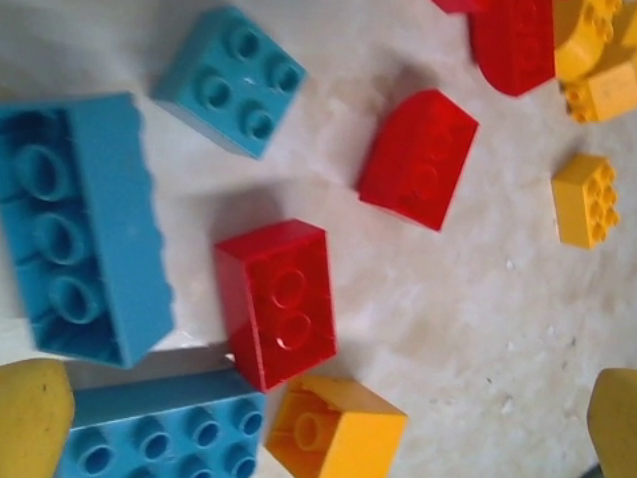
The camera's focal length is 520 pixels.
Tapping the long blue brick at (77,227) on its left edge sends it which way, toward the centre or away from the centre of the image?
toward the centre

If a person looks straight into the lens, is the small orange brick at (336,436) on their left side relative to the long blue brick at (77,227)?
yes

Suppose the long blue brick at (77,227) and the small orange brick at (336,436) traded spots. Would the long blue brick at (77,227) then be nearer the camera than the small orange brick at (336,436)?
no

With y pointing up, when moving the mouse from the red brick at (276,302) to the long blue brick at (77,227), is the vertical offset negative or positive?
positive

